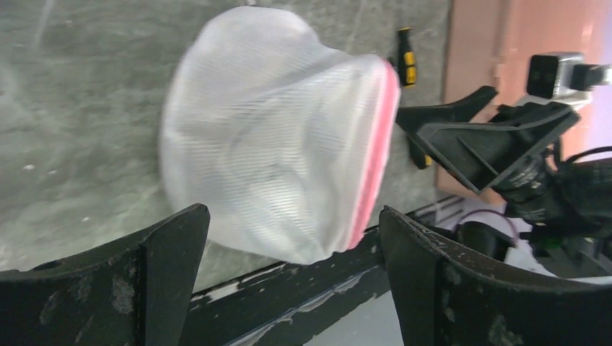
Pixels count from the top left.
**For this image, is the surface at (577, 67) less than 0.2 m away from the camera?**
Nope.

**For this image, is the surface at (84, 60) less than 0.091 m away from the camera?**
Nope.

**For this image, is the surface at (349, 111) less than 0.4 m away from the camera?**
Yep.

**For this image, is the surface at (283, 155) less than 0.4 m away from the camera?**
Yep.

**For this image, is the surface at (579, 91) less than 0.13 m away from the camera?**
Nope.

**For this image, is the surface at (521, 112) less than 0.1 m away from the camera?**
Nope.

